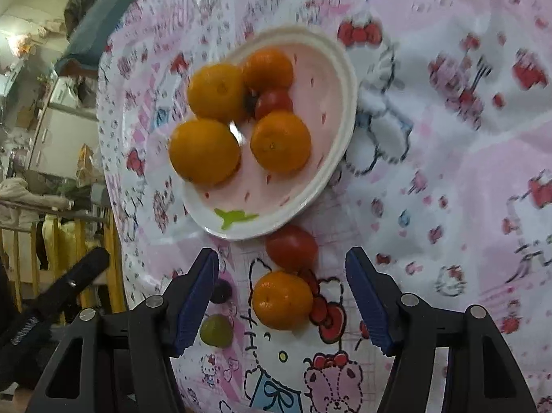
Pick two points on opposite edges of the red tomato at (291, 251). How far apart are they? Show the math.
True span: about 3.2 cm
Opposite edges: (273, 262), (314, 238)
Apparent span = sqrt((314 - 273)^2 + (262 - 238)^2) = 48 px
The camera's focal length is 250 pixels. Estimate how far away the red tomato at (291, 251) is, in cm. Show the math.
Distance from the camera = focal length * true span / apparent span = 250 * 3.2 / 48 = 16.7 cm
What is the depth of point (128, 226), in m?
0.302
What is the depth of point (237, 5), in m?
0.258
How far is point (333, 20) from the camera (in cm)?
18.0
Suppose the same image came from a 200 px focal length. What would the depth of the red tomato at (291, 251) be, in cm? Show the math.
Distance from the camera = focal length * true span / apparent span = 200 * 3.2 / 48 = 13.3 cm
